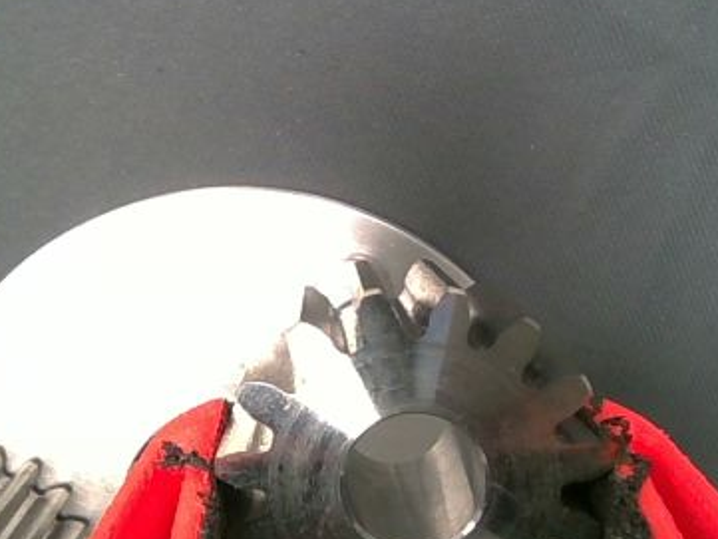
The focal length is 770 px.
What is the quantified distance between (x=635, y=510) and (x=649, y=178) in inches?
3.84

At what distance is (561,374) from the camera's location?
0.084 metres

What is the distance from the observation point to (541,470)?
3.16 inches

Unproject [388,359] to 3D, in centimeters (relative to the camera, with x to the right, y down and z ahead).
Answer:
(0.3, 0.9, 7.9)

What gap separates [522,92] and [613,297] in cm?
4.7

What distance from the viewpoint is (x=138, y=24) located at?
14.4 centimetres

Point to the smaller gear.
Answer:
[412,470]

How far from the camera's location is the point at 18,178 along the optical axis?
0.148m

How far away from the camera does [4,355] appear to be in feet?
0.495

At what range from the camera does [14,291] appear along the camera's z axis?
0.149m

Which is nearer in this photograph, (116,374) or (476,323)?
(476,323)

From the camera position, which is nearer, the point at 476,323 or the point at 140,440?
the point at 476,323

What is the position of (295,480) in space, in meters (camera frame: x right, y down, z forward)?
(-0.007, 0.021, 0.080)

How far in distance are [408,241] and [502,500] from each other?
79mm

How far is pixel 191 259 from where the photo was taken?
150 mm

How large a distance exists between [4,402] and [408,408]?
0.354ft

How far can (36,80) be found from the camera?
145mm
